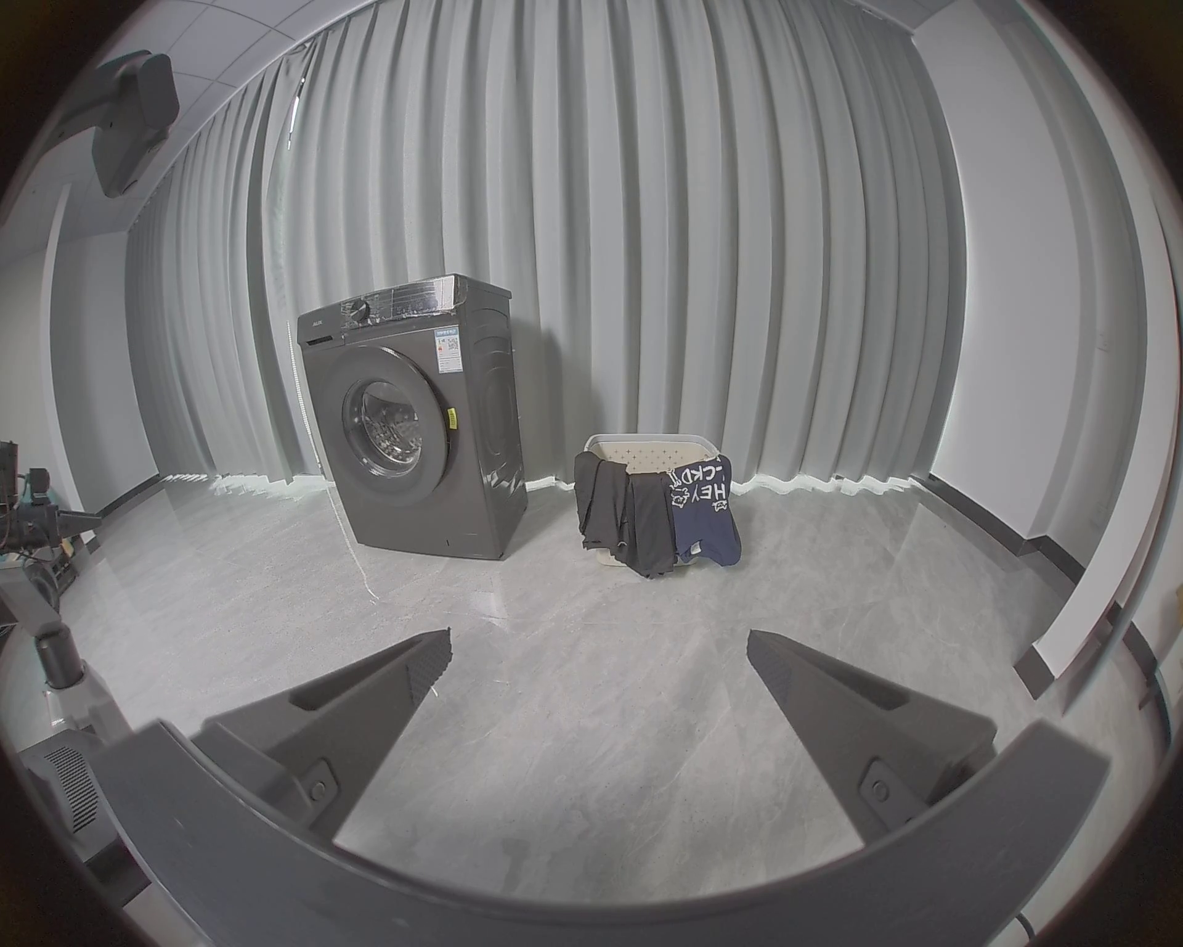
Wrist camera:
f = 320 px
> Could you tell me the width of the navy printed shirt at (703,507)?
Looks like 15.4 centimetres.
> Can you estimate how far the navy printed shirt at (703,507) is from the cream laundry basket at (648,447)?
About 31.3 centimetres.
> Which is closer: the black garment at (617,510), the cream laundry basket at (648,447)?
The black garment, it seems.
